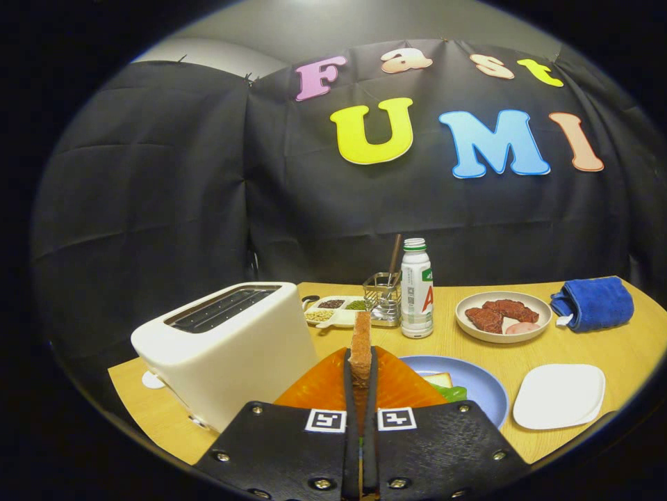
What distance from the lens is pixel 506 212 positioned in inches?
20.24

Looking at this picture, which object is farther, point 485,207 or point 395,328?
point 485,207

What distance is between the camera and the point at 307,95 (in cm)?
77.1

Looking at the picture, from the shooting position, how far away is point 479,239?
0.568 m

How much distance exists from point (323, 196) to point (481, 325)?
67.6 cm

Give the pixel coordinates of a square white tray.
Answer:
[559,395]

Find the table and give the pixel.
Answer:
(610, 344)

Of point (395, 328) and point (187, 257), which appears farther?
point (187, 257)

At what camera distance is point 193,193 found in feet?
2.371

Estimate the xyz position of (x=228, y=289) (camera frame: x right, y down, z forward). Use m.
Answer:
(-0.154, 0.064, 0.296)

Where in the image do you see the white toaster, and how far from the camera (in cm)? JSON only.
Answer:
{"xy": [231, 344], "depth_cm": 16.1}

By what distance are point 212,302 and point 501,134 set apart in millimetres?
879

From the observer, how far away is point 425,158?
611 millimetres

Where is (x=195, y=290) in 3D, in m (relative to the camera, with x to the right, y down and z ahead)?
(-0.539, 0.171, 0.730)

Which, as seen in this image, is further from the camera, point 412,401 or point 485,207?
point 485,207

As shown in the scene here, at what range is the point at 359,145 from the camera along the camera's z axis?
27.74 inches

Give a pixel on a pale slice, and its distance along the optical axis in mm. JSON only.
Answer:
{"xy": [439, 380], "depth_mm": 201}

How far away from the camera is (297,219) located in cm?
84.7

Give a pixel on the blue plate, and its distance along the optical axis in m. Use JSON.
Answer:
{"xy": [481, 383], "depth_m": 0.174}

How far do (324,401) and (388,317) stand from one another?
0.369 m

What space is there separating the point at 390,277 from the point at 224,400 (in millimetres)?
423

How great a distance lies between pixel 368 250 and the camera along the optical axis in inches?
29.09
